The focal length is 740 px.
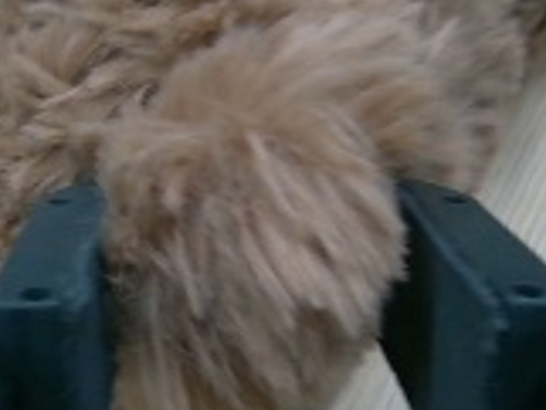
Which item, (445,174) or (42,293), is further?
(445,174)

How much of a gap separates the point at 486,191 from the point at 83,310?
155 millimetres

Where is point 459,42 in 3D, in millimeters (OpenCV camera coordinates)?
(30, -26, 126)

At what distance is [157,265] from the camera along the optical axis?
94 millimetres

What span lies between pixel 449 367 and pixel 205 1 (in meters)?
0.061

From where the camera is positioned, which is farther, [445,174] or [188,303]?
[445,174]

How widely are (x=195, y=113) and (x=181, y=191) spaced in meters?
0.012

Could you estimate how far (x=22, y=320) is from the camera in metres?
0.075

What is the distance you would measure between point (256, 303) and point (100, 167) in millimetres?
30

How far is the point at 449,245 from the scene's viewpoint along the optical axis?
0.091 metres

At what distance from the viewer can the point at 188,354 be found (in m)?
0.095

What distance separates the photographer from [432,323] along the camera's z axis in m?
0.094

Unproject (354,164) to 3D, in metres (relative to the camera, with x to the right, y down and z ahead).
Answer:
(0.010, -0.005, 0.097)

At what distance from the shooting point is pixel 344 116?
0.101 m

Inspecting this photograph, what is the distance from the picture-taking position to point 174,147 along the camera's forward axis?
0.095 m

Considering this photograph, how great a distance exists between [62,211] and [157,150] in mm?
15

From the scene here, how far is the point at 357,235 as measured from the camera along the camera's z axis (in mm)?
95

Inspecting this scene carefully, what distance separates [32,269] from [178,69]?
38 millimetres

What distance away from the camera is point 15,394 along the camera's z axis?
7.7cm

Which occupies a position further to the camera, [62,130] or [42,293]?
[62,130]

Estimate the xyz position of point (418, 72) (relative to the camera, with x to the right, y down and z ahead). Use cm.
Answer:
(2.0, -1.9, 10.8)
